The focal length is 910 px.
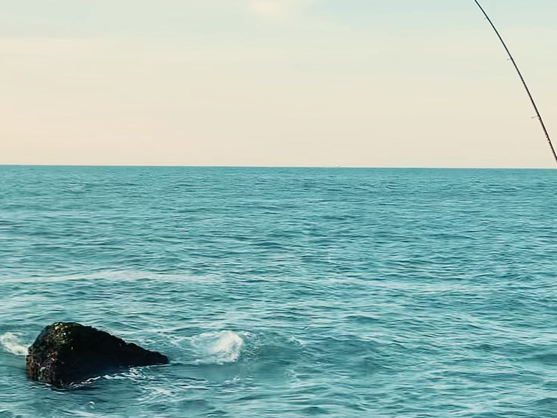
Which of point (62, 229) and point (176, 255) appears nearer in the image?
point (176, 255)

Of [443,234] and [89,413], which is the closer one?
[89,413]

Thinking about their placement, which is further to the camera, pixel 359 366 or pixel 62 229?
pixel 62 229

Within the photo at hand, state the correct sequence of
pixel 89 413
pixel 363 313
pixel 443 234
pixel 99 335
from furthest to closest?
pixel 443 234, pixel 363 313, pixel 99 335, pixel 89 413

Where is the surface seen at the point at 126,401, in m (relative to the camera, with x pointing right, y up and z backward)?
(-3.27, -4.13, -19.19)

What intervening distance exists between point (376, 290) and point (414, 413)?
17.3 m

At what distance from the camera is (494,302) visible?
34.0 meters

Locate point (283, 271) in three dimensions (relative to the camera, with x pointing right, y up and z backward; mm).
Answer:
(199, -2860, -41113)

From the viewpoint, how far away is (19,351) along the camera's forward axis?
23.0m

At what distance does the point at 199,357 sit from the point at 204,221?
164 feet

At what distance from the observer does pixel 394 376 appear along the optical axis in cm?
2195

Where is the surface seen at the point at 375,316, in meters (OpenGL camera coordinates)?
(3.14, -3.53, -29.86)

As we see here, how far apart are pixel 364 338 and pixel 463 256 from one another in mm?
25204

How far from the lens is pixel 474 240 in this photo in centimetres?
6087

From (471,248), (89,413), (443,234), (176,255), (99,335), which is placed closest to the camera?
(89,413)

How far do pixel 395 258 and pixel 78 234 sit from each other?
70.0ft

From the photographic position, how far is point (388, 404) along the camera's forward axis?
19.6 meters

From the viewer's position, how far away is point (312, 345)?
81.9 feet

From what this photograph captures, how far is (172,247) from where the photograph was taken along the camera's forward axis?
50784mm

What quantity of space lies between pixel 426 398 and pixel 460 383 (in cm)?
177

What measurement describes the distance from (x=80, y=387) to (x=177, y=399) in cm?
233

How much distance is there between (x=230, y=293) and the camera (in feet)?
111

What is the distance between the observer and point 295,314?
2979cm
